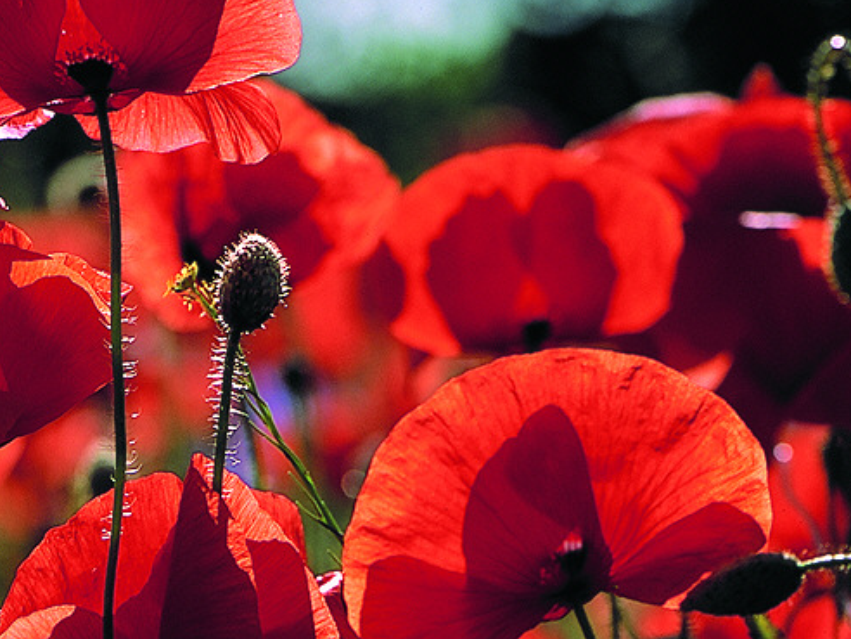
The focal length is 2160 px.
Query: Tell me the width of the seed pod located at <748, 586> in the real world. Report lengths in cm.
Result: In reality, the seed pod located at <748, 586> is 0.9 centimetres wide.
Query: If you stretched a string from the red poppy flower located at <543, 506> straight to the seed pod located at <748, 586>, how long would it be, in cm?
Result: A string stretched from the red poppy flower located at <543, 506> to the seed pod located at <748, 586> would measure 3.9 centimetres.
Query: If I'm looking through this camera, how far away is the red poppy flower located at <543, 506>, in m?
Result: The red poppy flower located at <543, 506> sits 0.353 metres from the camera.
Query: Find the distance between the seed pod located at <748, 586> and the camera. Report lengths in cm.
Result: The distance between the lens and the seed pod located at <748, 586> is 33.0 centimetres.
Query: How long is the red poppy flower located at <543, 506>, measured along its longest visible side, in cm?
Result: The physical length of the red poppy flower located at <543, 506> comes to roughly 6.9 centimetres.
